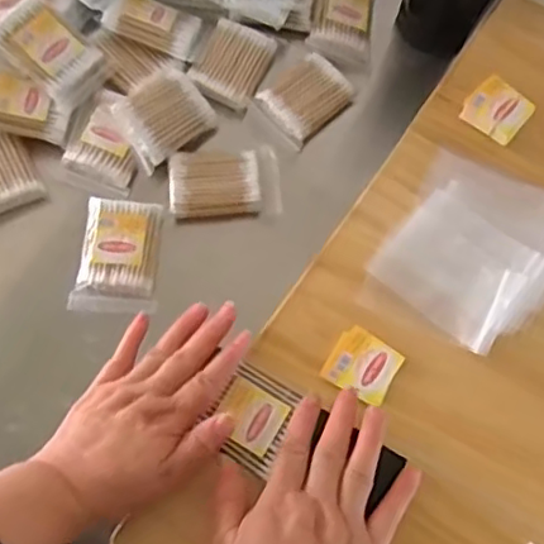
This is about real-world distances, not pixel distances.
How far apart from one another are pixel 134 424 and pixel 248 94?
317 mm

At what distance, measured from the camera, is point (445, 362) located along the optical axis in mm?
519

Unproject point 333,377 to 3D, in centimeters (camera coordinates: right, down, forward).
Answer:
(4.3, 7.4, 51.2)

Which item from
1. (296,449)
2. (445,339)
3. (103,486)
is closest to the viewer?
(103,486)

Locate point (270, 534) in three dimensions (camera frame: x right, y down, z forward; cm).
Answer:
(-0.1, 15.6, 43.5)

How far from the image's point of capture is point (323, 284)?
1.769 ft

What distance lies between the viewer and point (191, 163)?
1.978 ft

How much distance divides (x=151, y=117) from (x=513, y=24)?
31.8 centimetres

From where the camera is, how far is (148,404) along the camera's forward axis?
0.471 meters

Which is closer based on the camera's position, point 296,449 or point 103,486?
point 103,486

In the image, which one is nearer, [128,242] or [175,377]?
[175,377]

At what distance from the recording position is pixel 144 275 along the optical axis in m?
0.572

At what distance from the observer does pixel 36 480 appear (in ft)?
1.344

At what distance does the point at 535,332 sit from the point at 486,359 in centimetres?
4.6

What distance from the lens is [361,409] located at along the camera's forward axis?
0.493 m

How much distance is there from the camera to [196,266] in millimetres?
604

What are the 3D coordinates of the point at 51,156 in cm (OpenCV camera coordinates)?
(-18.5, -9.7, 62.2)

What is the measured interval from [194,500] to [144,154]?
0.916 feet

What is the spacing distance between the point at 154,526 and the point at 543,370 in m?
0.290

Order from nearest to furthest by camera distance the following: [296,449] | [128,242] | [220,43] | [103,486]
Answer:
1. [103,486]
2. [296,449]
3. [128,242]
4. [220,43]

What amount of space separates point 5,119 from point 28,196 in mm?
64

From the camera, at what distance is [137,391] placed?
1.570ft

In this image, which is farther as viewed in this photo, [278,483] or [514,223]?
[514,223]
